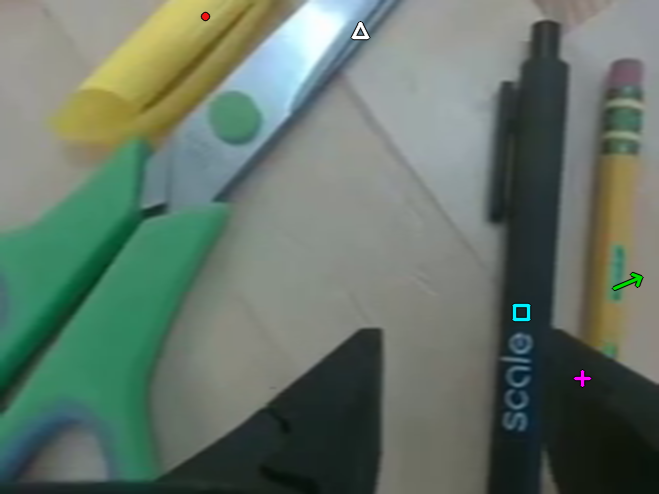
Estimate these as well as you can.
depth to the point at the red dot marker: 0.13 m.
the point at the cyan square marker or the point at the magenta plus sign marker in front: The point at the magenta plus sign marker.
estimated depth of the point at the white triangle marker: 0.14 m.
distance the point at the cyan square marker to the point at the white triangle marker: 0.07 m.
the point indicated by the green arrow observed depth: 0.12 m.
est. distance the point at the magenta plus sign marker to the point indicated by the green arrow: 0.05 m.
